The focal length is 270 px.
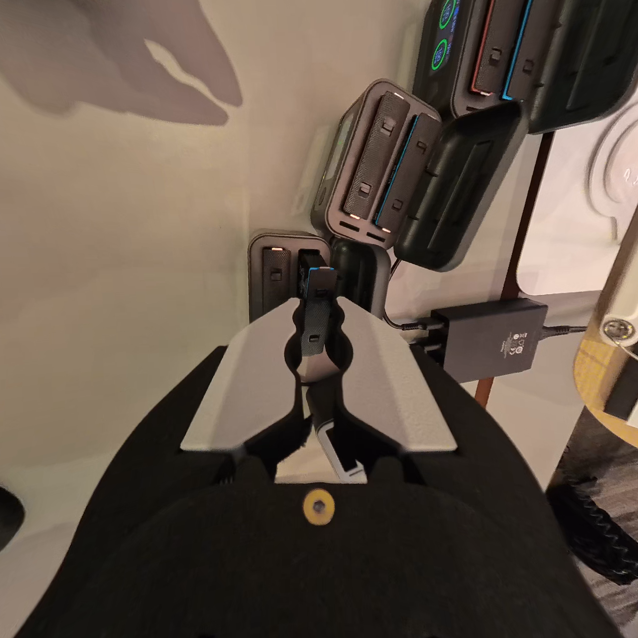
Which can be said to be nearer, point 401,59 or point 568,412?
point 401,59

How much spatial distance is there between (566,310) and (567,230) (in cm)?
8.8

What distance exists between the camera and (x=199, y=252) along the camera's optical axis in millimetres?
185

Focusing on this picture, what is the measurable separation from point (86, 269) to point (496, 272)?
32.0cm

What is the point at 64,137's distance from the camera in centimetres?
14.8

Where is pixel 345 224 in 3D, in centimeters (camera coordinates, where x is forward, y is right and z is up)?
(15.3, 1.5, 5.4)

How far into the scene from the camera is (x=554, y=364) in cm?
30.7

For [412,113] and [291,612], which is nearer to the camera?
[291,612]

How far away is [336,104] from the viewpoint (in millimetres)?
170

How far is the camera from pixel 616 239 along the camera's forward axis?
0.253 meters

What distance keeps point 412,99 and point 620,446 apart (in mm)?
2731

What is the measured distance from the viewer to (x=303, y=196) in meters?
0.186

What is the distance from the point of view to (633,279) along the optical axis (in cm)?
13.5

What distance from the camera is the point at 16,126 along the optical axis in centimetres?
14.2

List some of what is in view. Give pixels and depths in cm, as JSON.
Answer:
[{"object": "blue-edged battery", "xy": [317, 293], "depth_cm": 13.6}]

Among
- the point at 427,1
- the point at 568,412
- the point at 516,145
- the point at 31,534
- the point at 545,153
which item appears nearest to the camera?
the point at 516,145

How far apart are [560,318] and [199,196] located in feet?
1.172

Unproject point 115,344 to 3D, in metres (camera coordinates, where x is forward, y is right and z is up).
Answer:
(0.194, -0.148, -0.018)
